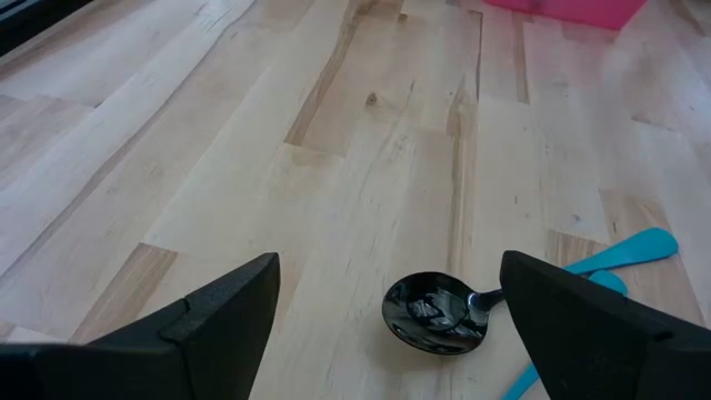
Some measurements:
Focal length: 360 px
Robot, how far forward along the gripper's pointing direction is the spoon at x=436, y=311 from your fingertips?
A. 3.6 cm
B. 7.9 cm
A.
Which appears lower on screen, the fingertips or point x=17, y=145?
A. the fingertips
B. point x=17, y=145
A.
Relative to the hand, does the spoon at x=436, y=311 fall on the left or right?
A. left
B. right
B.
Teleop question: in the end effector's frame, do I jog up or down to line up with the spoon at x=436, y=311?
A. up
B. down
B.
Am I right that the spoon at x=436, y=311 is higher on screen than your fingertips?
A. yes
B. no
B.
